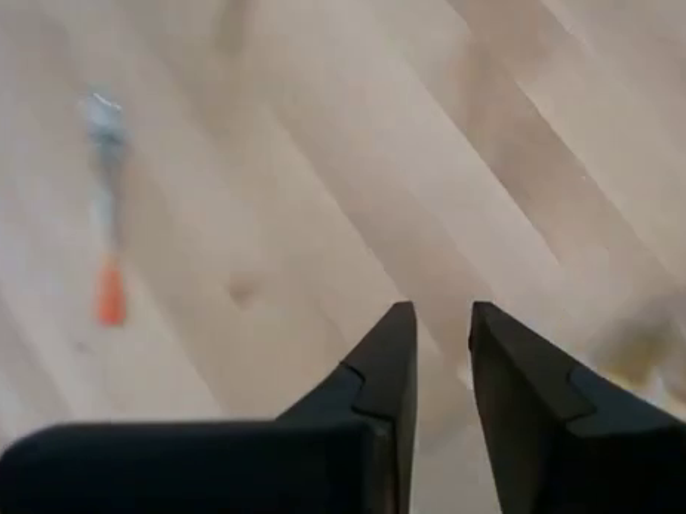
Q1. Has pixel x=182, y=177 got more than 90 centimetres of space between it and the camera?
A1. No

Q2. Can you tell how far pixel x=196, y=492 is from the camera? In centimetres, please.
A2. 3.8 centimetres

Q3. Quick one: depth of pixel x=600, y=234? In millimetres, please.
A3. 283 millimetres

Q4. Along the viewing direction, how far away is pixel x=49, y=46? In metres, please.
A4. 0.382 metres

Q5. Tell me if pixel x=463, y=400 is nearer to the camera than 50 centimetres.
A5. Yes

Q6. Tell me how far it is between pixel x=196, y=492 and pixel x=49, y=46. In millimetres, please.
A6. 438 millimetres

